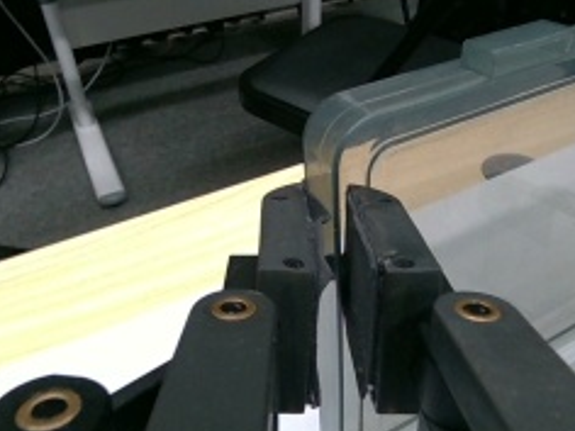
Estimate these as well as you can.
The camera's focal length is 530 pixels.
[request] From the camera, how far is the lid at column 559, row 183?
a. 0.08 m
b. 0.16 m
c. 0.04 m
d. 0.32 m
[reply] b. 0.16 m
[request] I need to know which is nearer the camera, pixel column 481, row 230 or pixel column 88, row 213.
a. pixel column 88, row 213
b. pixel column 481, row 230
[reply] b. pixel column 481, row 230
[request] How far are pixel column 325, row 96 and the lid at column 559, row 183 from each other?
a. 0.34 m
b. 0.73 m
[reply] b. 0.73 m
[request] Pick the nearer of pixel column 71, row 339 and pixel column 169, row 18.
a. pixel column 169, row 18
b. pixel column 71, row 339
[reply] b. pixel column 71, row 339
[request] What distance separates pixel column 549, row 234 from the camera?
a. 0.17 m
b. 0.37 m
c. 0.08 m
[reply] a. 0.17 m
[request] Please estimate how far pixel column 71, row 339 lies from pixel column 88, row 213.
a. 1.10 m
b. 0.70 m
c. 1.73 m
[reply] a. 1.10 m
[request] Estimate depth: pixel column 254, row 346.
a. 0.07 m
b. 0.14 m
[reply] a. 0.07 m
